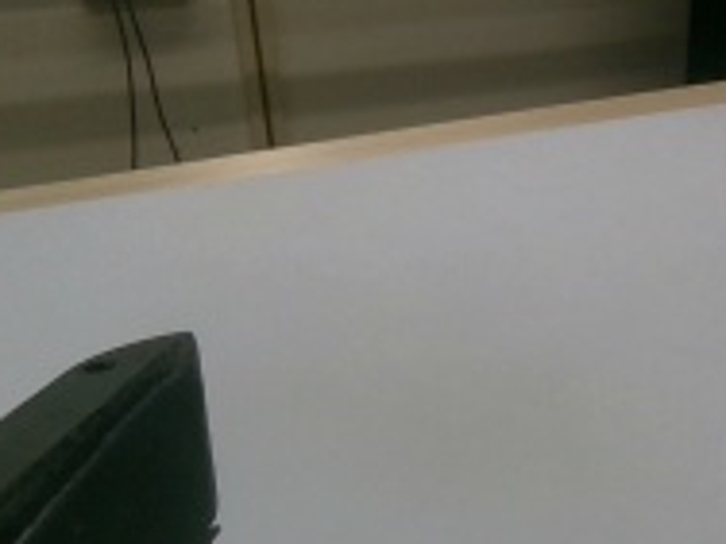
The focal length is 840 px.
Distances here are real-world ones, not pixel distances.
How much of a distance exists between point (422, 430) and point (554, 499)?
1.96 inches

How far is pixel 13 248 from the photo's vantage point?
39.6cm

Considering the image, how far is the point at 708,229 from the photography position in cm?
36.6

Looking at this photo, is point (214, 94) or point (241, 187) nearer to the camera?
point (241, 187)

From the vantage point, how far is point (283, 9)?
1525 millimetres

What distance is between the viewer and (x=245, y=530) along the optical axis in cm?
22.8

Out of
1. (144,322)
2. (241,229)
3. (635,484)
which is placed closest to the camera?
(635,484)

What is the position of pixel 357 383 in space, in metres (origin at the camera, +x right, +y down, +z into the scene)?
(-0.001, 0.038, 0.284)

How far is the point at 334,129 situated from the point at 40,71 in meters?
0.50

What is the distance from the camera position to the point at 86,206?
0.43m

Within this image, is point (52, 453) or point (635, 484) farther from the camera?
point (635, 484)

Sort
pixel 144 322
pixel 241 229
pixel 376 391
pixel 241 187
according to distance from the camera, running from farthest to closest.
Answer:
pixel 241 187 > pixel 241 229 > pixel 144 322 > pixel 376 391

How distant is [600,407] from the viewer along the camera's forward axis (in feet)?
0.85

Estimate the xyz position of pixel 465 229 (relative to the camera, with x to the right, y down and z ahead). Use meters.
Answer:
(0.047, -0.019, 0.383)

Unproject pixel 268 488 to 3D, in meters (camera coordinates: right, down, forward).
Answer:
(-0.026, 0.061, 0.242)

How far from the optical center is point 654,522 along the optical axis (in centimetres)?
21.2

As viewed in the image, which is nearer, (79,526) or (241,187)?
(79,526)

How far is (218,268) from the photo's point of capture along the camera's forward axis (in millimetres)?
366

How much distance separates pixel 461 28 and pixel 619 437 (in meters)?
1.52

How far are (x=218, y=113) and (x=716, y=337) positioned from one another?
1.35 metres

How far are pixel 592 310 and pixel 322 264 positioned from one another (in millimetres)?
116

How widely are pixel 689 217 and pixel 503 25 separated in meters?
1.40

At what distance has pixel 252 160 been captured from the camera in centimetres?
53.9
